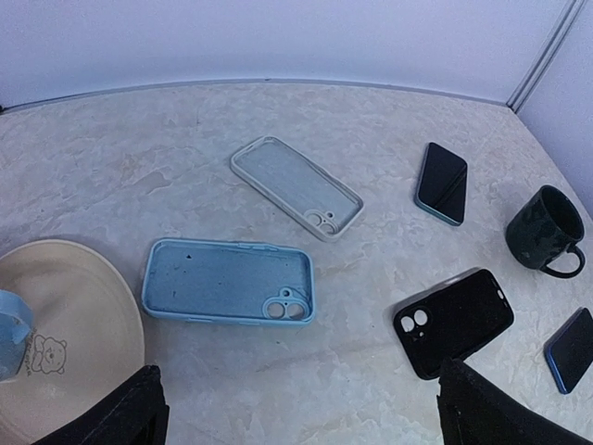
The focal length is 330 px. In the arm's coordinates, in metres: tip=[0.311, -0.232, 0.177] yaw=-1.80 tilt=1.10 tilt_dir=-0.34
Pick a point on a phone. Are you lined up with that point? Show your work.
Phone: at (439, 197)
Spot straight below the gripper: (256, 412)
Error right in the picture ~ 0.220 m
Error up in the picture ~ 0.243 m
Picture right, in the arm's axes = (cos(yaw), sin(yaw)) = (cos(-1.80), sin(-1.80)) = (-0.227, -0.974)
Picture up, in the arm's axes = (-sin(yaw), cos(yaw)) = (0.974, -0.227)
Move = error right * picture right + error up * picture up = 0.220 * (-0.227, -0.974) + 0.243 * (0.974, -0.227) = (0.187, -0.269) m
New position = tip + move = (0.311, -0.232) + (0.187, -0.269) = (0.498, -0.501) m
Distance to move = sqrt(0.187**2 + (-0.269)**2) = 0.328 m
Lined up (within 0.02 m)? 0.328 >= 0.02, so no
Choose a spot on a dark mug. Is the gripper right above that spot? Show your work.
Dark mug: at (547, 229)
Spot straight below the gripper: (256, 412)
Error right in the picture ~ 0.327 m
Error up in the picture ~ 0.161 m
Picture right, in the arm's axes = (cos(yaw), sin(yaw)) = (cos(-1.80), sin(-1.80)) = (-0.227, -0.974)
Picture up, in the arm's axes = (-sin(yaw), cos(yaw)) = (0.974, -0.227)
Move = error right * picture right + error up * picture up = 0.327 * (-0.227, -0.974) + 0.161 * (0.974, -0.227) = (0.083, -0.355) m
New position = tip + move = (0.311, -0.232) + (0.083, -0.355) = (0.394, -0.587) m
Distance to move = sqrt(0.083**2 + (-0.355)**2) = 0.365 m
Lined up (within 0.02 m)? 0.365 >= 0.02, so no
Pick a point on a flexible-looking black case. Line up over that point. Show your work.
Flexible-looking black case: at (468, 312)
Spot straight below the gripper: (256, 412)
Error right in the picture ~ 0.219 m
Error up in the picture ~ 0.088 m
Picture right, in the arm's axes = (cos(yaw), sin(yaw)) = (cos(-1.80), sin(-1.80)) = (-0.227, -0.974)
Picture up, in the arm's axes = (-sin(yaw), cos(yaw)) = (0.974, -0.227)
Move = error right * picture right + error up * picture up = 0.219 * (-0.227, -0.974) + 0.088 * (0.974, -0.227) = (0.036, -0.233) m
New position = tip + move = (0.311, -0.232) + (0.036, -0.233) = (0.347, -0.465) m
Distance to move = sqrt(0.036**2 + (-0.233)**2) = 0.236 m
Lined up before the move (within 0.02 m)? 0.236 >= 0.02, so no
